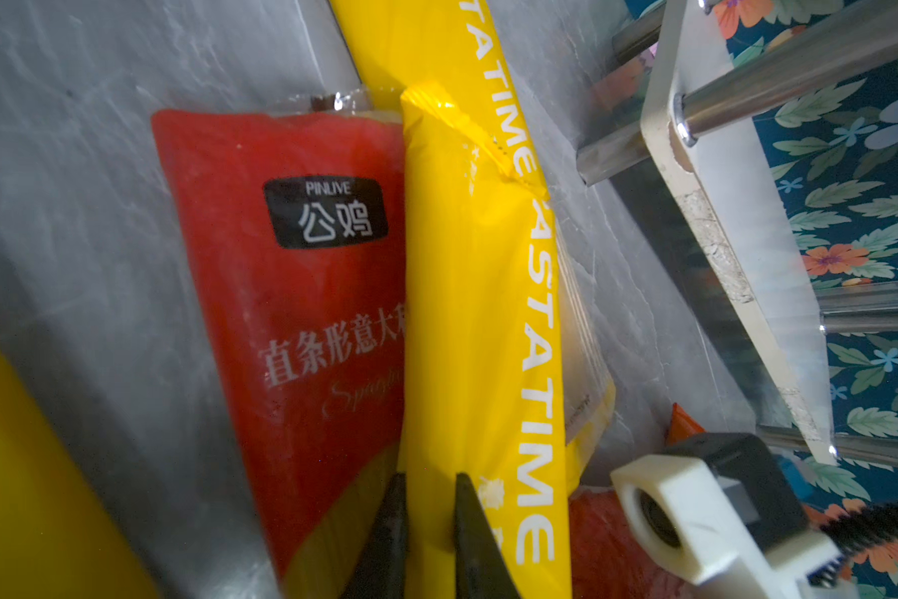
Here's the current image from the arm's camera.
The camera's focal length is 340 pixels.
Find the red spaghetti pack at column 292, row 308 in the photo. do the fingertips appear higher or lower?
lower
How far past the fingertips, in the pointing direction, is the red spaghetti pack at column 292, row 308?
0.7 in
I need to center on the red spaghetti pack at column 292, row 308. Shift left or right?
left
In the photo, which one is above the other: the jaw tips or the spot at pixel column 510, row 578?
the jaw tips
